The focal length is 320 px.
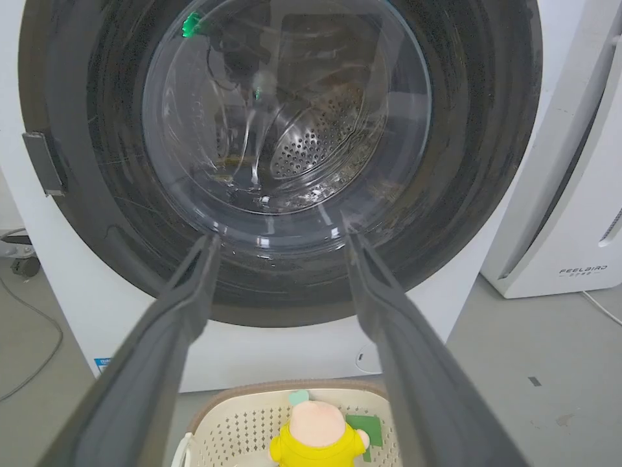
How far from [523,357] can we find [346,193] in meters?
0.606

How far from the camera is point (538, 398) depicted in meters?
0.633

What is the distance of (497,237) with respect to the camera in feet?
2.788

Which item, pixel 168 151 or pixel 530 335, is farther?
pixel 530 335

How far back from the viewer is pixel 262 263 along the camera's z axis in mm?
395

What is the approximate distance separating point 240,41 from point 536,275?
0.850 meters

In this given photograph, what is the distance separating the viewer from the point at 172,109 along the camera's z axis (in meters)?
0.316

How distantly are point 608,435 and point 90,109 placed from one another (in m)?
0.931

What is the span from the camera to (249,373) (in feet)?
1.782

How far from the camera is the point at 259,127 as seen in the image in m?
0.357

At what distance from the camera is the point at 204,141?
35.0 cm

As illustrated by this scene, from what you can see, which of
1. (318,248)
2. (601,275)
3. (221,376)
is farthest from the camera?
(601,275)

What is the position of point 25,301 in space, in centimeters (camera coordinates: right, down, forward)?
(-71.7, 17.2, 72.6)

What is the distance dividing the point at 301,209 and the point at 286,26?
0.687ft

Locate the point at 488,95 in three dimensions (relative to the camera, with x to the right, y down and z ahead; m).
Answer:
(0.170, -0.133, 0.308)

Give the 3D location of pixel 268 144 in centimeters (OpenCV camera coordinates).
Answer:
(-5.2, -10.5, 37.1)

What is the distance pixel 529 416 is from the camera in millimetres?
601

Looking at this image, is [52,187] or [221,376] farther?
[221,376]

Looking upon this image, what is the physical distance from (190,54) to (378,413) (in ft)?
1.649

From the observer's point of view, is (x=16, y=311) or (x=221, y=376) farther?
(x=16, y=311)

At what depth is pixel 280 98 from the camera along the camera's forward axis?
0.345 meters

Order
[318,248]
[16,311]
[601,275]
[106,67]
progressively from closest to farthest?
[106,67]
[318,248]
[16,311]
[601,275]

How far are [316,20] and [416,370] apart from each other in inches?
12.75
